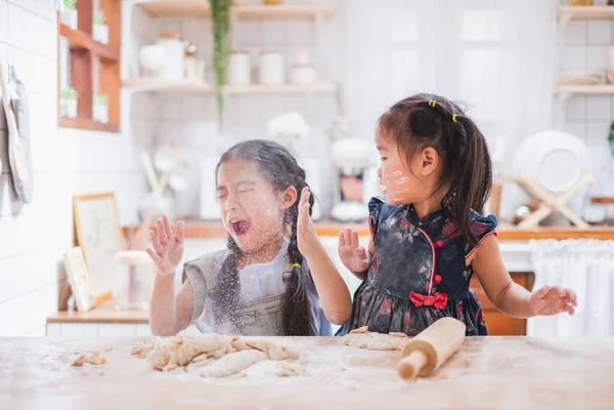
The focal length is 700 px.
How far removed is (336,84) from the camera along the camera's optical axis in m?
2.46

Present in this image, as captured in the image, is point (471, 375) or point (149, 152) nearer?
point (471, 375)

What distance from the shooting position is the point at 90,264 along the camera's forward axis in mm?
1851

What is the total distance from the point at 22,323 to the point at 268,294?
29.7 inches

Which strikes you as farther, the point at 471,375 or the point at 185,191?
the point at 185,191

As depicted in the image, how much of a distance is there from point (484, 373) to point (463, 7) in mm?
1886

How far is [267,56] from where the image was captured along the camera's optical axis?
243 centimetres

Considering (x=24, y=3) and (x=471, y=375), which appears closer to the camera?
(x=471, y=375)

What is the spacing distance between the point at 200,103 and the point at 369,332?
5.89 ft

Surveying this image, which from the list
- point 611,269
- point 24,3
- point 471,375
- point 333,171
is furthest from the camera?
point 333,171

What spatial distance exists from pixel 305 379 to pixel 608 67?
2.17 m

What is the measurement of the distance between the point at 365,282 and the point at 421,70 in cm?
147

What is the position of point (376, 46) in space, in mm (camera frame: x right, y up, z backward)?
(234, 536, -2383)

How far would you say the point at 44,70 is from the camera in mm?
1518

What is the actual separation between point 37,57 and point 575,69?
1.89m

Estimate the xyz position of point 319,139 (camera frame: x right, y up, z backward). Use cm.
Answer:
(5, 24, -257)

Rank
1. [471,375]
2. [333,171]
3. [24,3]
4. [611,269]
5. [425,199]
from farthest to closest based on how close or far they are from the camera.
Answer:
[333,171], [611,269], [24,3], [425,199], [471,375]

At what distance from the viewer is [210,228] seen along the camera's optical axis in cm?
127

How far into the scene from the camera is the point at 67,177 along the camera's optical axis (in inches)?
68.9

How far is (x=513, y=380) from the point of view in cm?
70

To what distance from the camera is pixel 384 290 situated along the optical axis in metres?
1.02

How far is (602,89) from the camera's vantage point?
2.37 metres

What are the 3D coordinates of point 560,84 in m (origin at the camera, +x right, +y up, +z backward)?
(0.87, 0.41, -2.41)
